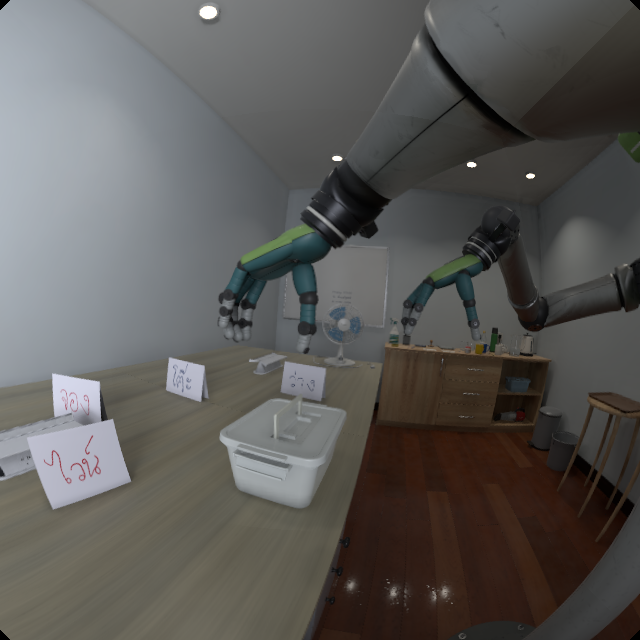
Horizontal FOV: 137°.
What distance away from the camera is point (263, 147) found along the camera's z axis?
2.14 m

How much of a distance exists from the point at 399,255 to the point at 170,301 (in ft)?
7.62

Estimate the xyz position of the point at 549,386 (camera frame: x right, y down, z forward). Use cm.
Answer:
(239.2, 69.3, 201.7)

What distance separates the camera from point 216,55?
3.155 ft

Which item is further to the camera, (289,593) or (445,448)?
(445,448)

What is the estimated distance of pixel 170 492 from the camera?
1.210 feet

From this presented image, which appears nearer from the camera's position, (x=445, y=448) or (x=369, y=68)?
(x=369, y=68)

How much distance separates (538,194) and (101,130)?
3782 mm

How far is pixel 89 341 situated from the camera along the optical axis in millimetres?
972

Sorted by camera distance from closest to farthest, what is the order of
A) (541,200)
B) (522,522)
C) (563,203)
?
(522,522) < (563,203) < (541,200)

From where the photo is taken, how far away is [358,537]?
40.05 inches

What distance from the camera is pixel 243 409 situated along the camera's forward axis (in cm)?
84.0

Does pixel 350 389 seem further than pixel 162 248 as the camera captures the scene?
No

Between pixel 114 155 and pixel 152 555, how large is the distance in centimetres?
159.9

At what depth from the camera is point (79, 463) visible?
0.919 ft

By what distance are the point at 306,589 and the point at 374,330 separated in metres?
2.78

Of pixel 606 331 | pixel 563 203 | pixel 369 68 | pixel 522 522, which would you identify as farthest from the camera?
pixel 563 203

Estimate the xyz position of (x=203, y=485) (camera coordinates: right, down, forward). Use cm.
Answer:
(-22.5, 32.0, 41.6)

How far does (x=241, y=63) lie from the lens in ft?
3.50

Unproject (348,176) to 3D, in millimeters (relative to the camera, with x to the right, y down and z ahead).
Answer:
(29, -148, 249)

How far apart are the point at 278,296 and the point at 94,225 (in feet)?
7.74

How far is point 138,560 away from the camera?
0.20m

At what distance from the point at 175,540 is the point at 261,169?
2.87 m
